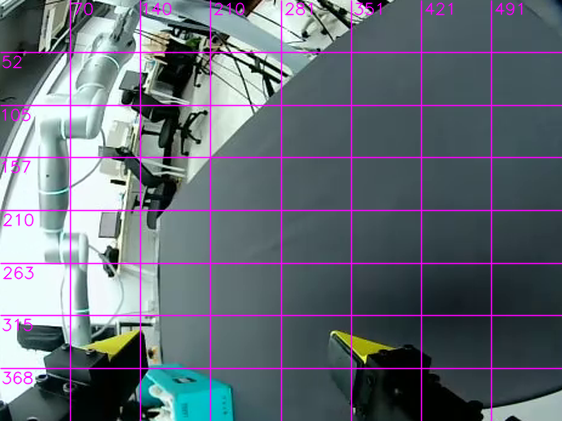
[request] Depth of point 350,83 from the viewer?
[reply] 0.43 meters
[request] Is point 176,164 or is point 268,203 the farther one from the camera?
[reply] point 176,164
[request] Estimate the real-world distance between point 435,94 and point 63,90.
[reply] 5.00 meters
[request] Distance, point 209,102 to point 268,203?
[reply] 3.06 meters
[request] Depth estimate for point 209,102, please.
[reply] 3.11 meters
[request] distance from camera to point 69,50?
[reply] 2.80 meters
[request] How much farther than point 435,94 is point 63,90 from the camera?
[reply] 2.54 meters
